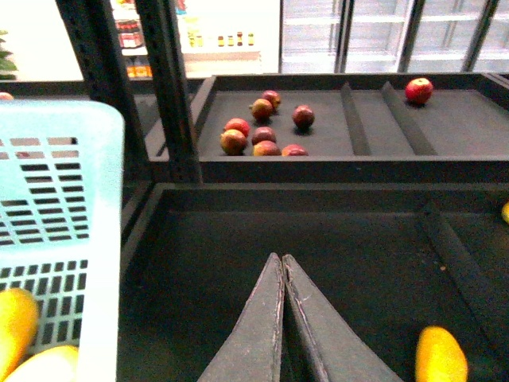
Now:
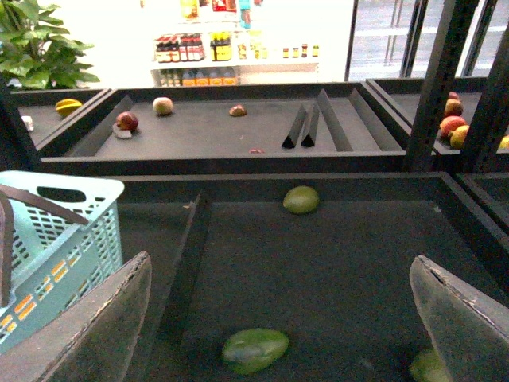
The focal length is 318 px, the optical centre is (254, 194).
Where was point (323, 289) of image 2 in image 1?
hidden
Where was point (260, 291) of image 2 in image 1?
hidden
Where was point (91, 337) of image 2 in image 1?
on the gripper
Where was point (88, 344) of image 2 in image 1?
on the gripper
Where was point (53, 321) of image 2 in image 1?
on the gripper
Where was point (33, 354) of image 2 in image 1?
on the gripper
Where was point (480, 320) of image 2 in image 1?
on the gripper
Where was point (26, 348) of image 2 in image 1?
on the gripper
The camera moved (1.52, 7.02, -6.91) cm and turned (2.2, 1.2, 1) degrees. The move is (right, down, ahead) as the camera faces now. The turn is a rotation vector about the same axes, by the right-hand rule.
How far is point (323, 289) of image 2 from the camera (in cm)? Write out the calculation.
Match in image 1: hidden, so can't triangulate
Depth by eye: about 59.8 cm
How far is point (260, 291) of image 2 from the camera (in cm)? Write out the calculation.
Match in image 1: hidden, so can't triangulate
Depth by eye: about 59.9 cm
